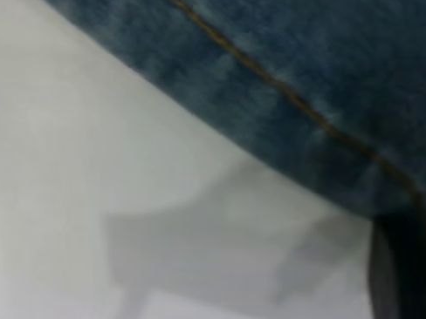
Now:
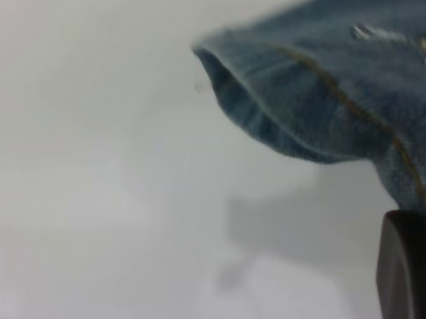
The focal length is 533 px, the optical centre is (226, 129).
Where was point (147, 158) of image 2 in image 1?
out of view
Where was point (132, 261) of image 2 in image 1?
out of view
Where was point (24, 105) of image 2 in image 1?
out of view
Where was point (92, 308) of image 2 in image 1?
out of view
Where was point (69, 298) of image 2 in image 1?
out of view
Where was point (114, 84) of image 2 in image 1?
out of view
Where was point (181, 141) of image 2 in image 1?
out of view
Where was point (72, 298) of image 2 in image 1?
out of view
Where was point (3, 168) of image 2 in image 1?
out of view
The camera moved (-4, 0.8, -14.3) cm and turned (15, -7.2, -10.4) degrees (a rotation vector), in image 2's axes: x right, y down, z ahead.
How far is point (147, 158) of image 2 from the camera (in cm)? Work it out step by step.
Match in image 1: out of view, so can't triangulate
Estimated depth ≈ 29.0 cm
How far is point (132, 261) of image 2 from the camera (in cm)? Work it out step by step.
Match in image 1: out of view, so can't triangulate
Estimated depth ≈ 29.6 cm
